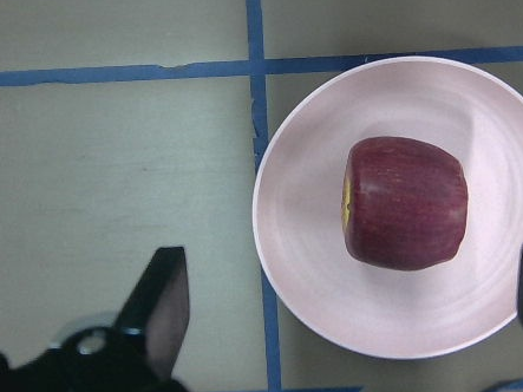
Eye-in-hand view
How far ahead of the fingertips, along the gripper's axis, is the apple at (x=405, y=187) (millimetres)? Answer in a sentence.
The along-axis distance from the fingertips to the apple at (x=405, y=187) works out to 131 millimetres.

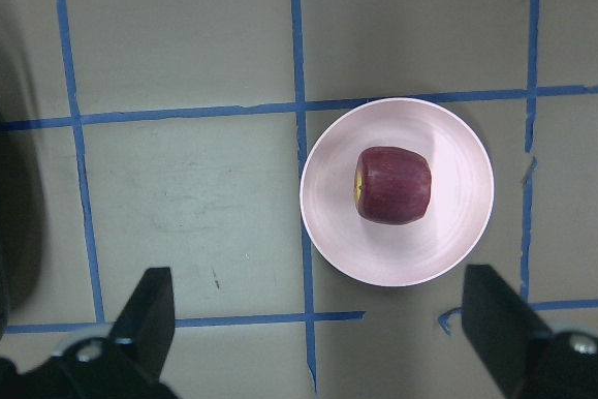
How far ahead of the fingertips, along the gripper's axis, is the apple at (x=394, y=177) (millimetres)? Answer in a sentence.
The along-axis distance from the fingertips to the apple at (x=394, y=177) works out to 279 millimetres.

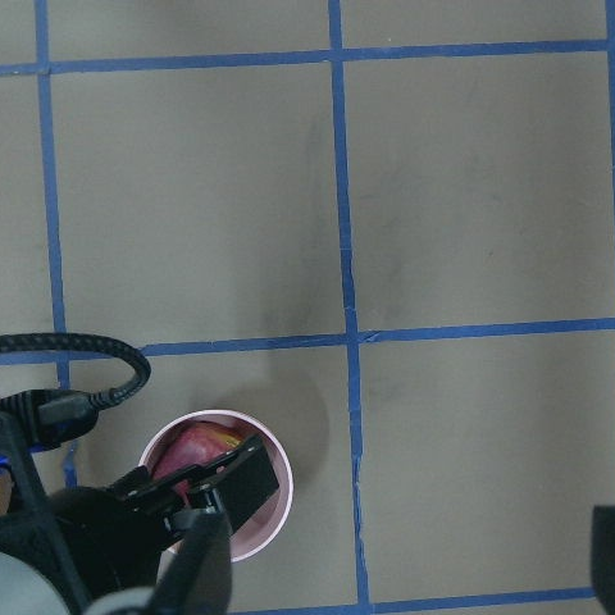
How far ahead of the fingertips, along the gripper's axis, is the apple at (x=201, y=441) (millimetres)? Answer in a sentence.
The along-axis distance from the fingertips to the apple at (x=201, y=441) works out to 299 millimetres.

